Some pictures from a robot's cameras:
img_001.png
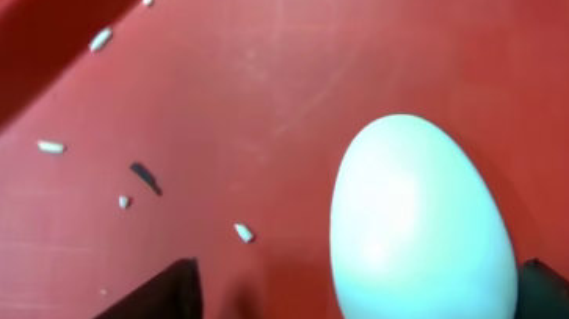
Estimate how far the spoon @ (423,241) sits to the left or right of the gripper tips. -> 1.2cm right
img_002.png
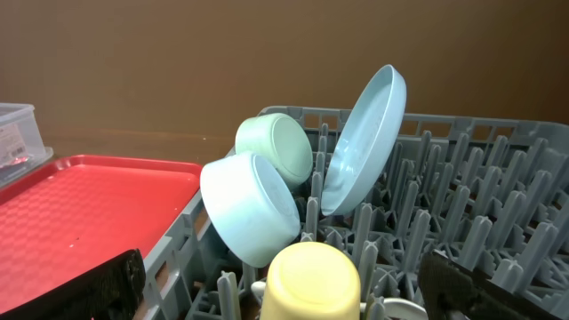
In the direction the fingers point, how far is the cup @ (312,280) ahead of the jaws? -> 5.4cm
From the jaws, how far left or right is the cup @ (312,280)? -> 1.8cm right
